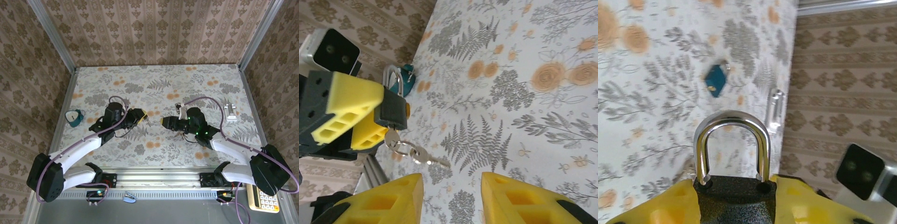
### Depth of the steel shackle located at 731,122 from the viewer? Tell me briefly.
7.7 cm from the camera.

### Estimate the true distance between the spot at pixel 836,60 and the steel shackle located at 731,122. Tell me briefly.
Estimated: 75.7 cm.

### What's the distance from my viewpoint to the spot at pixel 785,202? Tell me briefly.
Maybe 7.4 cm.

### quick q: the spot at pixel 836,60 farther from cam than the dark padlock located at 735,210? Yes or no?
Yes.

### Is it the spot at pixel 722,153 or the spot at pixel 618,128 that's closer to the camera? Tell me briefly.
That would be the spot at pixel 618,128.

